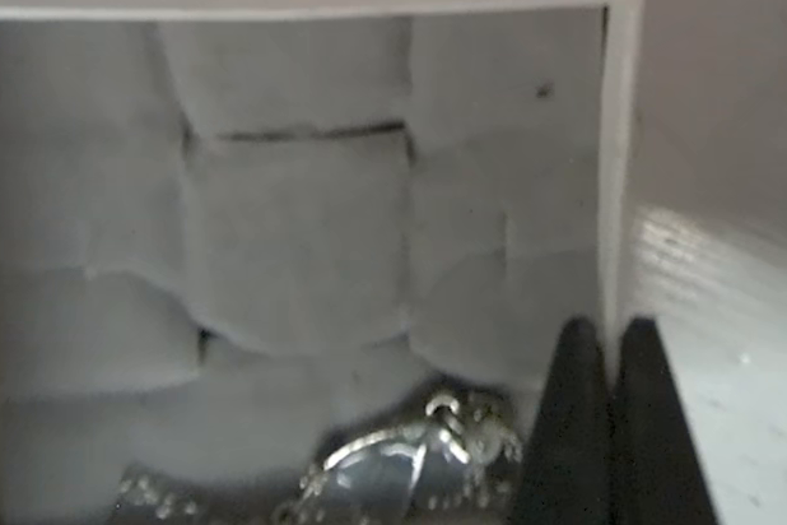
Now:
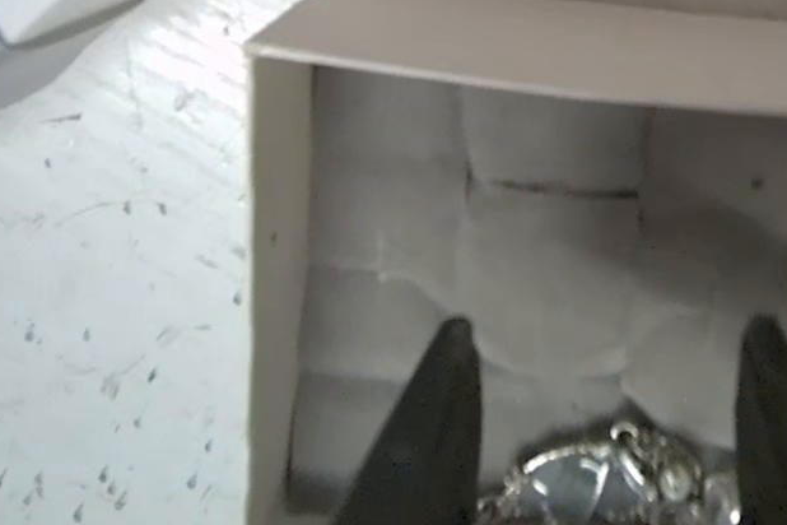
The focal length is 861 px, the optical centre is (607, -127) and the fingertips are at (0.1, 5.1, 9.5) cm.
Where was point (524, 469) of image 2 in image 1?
[323, 466]
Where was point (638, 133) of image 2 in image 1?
[393, 52]
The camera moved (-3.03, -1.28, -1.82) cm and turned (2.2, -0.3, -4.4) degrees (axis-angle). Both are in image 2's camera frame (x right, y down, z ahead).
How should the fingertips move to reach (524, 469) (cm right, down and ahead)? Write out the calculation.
In image 1: (323, 466)
Lens distortion: small
Corrected for the turn = (323, 466) rotated by (-2.2, 0.3, 4.4) degrees = (273, 491)
Disparity in x = 273 - 524 = -251 px
Pixels from centre = 273 - 607 = -334 px
Depth = (focal length · move right - pixels from centre · move ahead) / disparity = (861 · (-3.03) - (-334) · (-1.82)) / (-251) = (-2608.83 - 607.88) / (-251) = -3216.71 / (-251) = 12.8 cm
Right of the camera ≈ -1.2 cm
Down from the camera ≈ 8.3 cm
From the fingertips = (right, down, depth) - fingertips = (-1.2, 8.3, 12.8) - (0.1, 5.1, 9.5) = (-1.3, 3.2, 3.3) cm
Between the fingers? no
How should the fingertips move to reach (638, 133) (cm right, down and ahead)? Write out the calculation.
In image 1: (393, 52)
Lens distortion: small
Corrected for the turn = (393, 52) rotated by (-2.2, 0.3, 4.4) degrees = (382, 70)
Disparity in x = 382 - 638 = -256 px
Pixels from centre = 382 - 607 = -225 px
Depth = (focal length · move right - pixels from centre · move ahead) / disparity = (861 · (-3.03) - (-225) · (-1.82)) / (-256) = (-2608.83 - 409.5) / (-256) = -3018.33 / (-256) = 11.8 cm
Right of the camera ≈ 0.4 cm
Down from the camera ≈ 3.3 cm
From the fingertips = (right, down, depth) - fingertips = (0.4, 3.3, 11.8) - (0.1, 5.1, 9.5) = (0.3, -1.8, 2.3) cm
Between the fingers? no
